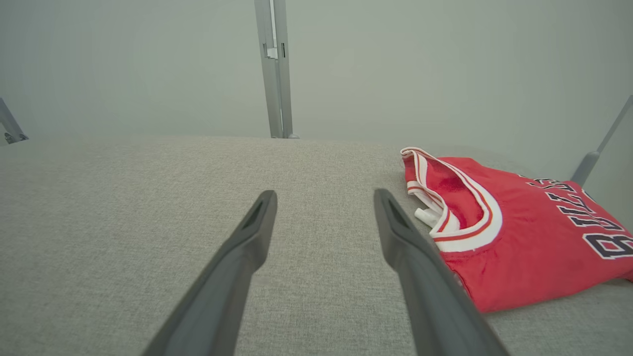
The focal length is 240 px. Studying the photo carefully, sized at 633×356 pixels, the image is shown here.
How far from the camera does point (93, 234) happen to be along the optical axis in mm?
241

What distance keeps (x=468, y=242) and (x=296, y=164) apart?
22.7 centimetres

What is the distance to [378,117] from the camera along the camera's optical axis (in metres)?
0.680

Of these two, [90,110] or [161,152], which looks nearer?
[161,152]

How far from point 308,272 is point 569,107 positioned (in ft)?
2.828

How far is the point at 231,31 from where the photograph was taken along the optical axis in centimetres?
58.1

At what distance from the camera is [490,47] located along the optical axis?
1.839 ft

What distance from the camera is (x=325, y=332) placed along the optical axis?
17.3 cm

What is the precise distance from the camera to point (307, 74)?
0.631 m

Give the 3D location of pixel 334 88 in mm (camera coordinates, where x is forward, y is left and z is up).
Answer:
(646, -53, 239)

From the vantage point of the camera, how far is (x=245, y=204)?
0.903 ft

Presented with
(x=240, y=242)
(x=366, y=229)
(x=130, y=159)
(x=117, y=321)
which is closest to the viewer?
(x=240, y=242)

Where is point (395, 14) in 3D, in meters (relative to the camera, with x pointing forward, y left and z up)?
(0.540, -0.185, 0.374)

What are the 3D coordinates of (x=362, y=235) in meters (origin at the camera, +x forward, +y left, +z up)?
(0.240, -0.048, -0.058)

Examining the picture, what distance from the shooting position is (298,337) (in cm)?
17.0

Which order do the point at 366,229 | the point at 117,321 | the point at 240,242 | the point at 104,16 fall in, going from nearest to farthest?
the point at 240,242 → the point at 117,321 → the point at 366,229 → the point at 104,16

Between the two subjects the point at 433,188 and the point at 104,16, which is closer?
the point at 433,188

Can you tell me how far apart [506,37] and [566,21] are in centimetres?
13.8

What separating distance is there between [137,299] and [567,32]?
3.029 ft

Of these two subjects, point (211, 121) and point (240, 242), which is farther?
point (211, 121)

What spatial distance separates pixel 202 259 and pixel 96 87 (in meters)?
0.787

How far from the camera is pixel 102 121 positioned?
743 mm

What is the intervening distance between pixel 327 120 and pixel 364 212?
478 millimetres
